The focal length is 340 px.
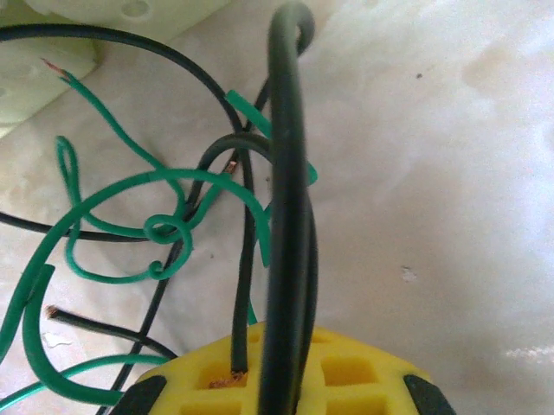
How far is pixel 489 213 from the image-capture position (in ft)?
0.290

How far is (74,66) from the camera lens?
115 millimetres

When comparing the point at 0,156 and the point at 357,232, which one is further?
the point at 0,156

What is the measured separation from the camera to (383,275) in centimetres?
9.9

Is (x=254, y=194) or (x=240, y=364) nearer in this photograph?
(x=240, y=364)

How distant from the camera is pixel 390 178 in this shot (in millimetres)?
96

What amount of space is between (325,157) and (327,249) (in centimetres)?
2.8

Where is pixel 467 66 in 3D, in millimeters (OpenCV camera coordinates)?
(49, -38, 87)

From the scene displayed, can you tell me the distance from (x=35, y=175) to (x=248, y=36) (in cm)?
11.0

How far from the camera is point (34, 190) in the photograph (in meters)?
0.146

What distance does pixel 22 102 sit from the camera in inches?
4.66

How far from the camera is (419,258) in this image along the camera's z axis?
0.313ft

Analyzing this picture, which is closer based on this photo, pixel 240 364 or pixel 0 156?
pixel 240 364

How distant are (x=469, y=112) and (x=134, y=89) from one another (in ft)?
0.360

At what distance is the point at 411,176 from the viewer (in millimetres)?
94

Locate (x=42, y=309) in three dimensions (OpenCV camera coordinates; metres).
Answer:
(-0.105, 0.044, 0.151)

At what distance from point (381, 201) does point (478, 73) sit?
0.041m

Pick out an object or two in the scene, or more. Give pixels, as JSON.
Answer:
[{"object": "green cable", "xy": [132, 180]}]
